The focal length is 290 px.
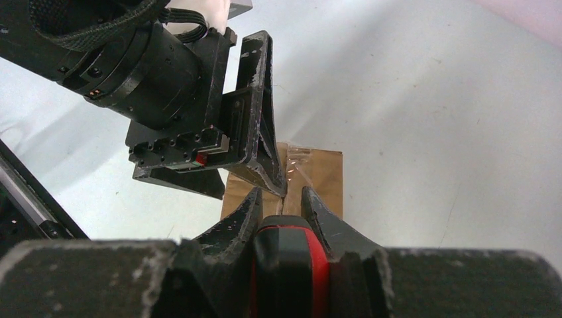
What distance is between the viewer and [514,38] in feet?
1.623

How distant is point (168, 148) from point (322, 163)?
12.5 centimetres

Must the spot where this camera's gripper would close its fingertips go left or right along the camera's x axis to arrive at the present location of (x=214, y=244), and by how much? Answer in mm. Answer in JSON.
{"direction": "left", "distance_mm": 18}

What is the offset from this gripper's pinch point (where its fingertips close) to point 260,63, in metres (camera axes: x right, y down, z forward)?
(-0.014, -0.080, 0.036)

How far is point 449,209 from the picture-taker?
1.197ft

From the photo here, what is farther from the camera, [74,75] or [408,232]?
[408,232]

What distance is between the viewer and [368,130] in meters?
0.403

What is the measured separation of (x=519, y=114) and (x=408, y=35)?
21.1cm

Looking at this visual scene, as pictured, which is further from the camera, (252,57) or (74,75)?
(252,57)

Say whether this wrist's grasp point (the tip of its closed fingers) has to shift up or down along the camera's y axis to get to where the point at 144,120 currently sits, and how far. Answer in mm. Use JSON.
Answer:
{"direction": "up", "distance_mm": 41}

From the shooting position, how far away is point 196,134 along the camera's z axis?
0.528ft

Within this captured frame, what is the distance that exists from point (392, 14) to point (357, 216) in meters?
0.373

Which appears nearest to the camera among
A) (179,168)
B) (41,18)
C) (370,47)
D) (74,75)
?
(41,18)

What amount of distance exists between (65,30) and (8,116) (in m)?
0.385

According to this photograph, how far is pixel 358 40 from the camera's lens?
470 millimetres

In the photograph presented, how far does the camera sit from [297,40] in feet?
1.517

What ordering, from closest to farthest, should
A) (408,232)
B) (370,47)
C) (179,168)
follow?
(179,168) < (408,232) < (370,47)

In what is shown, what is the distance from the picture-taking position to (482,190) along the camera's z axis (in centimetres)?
37.8

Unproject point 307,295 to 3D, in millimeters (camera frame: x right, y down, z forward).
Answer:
(6, 34, 71)

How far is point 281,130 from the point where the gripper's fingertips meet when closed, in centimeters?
25.1

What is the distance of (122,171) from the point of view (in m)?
0.358

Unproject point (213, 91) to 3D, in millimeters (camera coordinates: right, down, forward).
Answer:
(-42, -40, 168)

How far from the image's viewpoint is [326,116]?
40.8 cm

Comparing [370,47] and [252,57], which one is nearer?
[252,57]

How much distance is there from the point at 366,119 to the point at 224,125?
11.18 inches

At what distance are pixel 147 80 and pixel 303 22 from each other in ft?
1.308

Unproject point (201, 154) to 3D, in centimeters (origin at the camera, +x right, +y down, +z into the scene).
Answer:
(-4.8, -0.3, 16.8)
